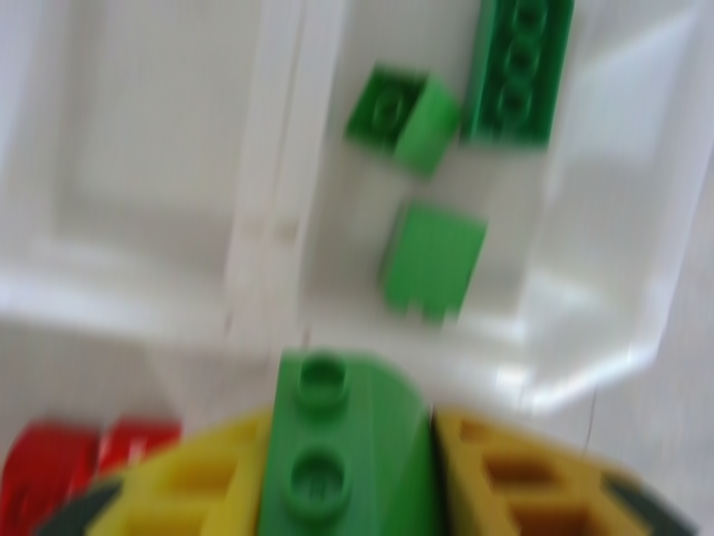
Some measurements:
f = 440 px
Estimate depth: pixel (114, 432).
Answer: 20.7 cm
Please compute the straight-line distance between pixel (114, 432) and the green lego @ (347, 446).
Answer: 18.7 cm
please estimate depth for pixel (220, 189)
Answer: 19.9 cm
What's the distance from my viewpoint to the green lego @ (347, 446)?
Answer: 6.6 cm
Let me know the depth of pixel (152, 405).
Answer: 21.5 cm
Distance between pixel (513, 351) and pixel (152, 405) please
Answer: 17.3 cm
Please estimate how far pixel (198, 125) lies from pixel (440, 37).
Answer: 11.3 cm
